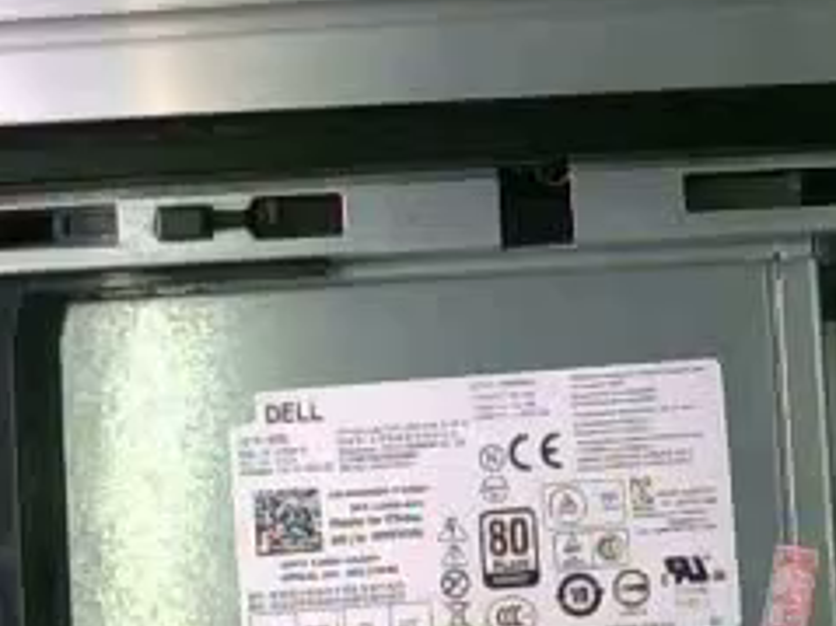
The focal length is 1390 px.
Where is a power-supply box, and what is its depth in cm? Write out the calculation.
Position in the image: (449, 512)
Edges: (67, 537), (825, 494)
Apparent span = sqrt((825 - 67)^2 + (537 - 494)^2) = 759 px
Actual span ≈ 11.8 cm
Distance from the camera = focal length * actual span / apparent span = 1390 * 11.8 / 759 = 21.6 cm
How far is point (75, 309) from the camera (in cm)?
21.3
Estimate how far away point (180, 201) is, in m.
0.206
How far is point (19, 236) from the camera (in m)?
0.206
